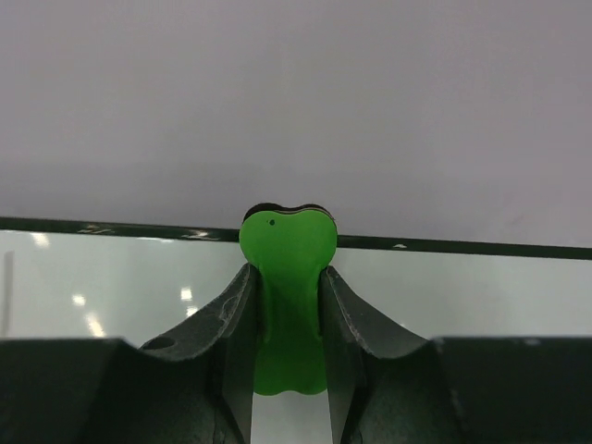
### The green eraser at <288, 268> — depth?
approximately 13.5 cm

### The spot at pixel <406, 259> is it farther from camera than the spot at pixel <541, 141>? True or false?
false

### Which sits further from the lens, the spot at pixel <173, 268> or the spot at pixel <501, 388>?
the spot at pixel <173, 268>

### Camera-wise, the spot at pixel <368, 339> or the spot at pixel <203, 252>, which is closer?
the spot at pixel <368, 339>

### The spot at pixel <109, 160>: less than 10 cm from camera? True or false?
false

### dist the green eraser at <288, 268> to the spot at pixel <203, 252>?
approximately 4.4 cm

